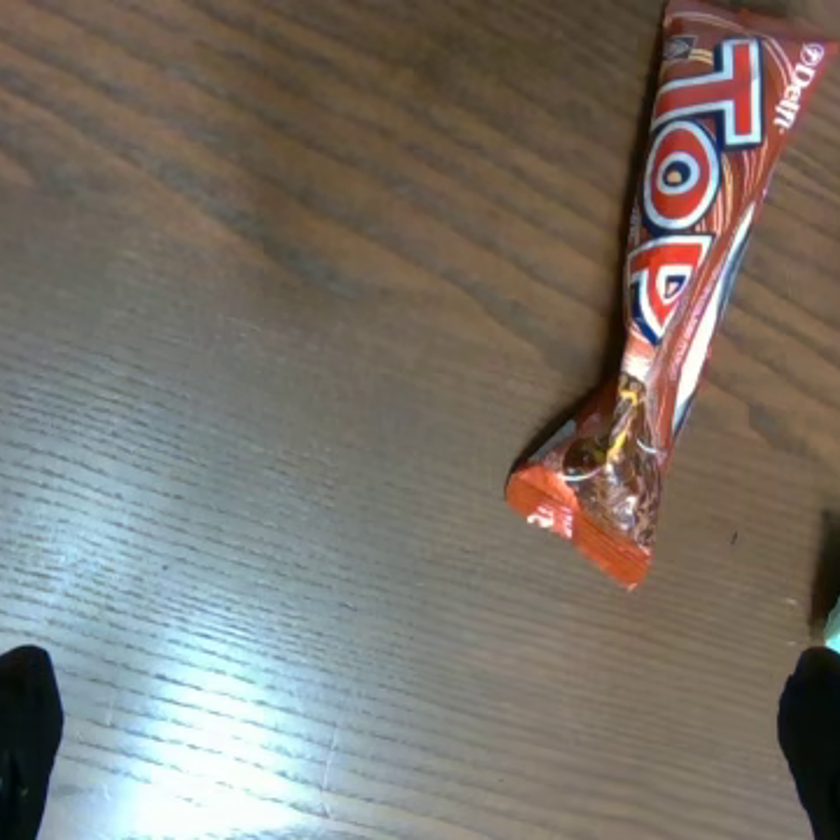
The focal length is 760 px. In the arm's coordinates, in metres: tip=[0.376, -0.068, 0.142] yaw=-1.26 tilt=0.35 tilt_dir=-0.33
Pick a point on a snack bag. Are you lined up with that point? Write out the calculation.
Snack bag: pixel (743, 68)
Going straight down, the gripper lands at: (313, 444)
Gap right in the picture ≈ 0.121 m
Gap up in the picture ≈ 0.112 m
Picture right, in the arm's axes = (cos(yaw), sin(yaw)) = (cos(-1.26), sin(-1.26)) = (0.306, -0.952)
Picture up, in the arm's axes = (-sin(yaw), cos(yaw)) = (0.952, 0.306)
Move = gap right · picture right + gap up · picture up = 0.121 · (0.306, -0.952) + 0.112 · (0.952, 0.306) = (0.144, -0.081) m
Goal = tip + move = (0.376, -0.068) + (0.144, -0.081) = (0.520, -0.149) m
Length of the move = √(0.144² + (-0.081)²) = 0.165 m
Lined up (within 0.02 m)? 0.165 ≥ 0.02, so no
